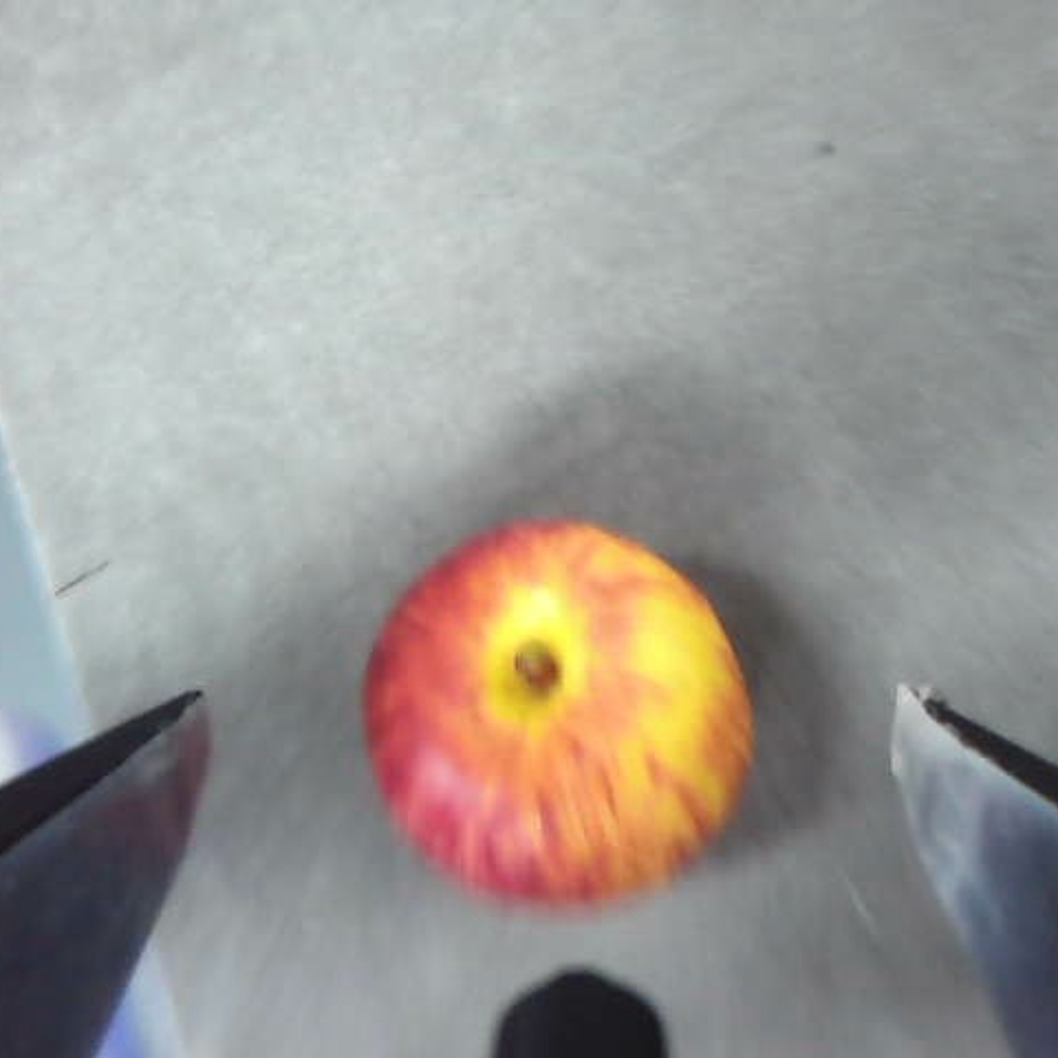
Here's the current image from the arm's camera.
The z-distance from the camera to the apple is 17.4 centimeters.
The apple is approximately 7.0 centimeters in width.
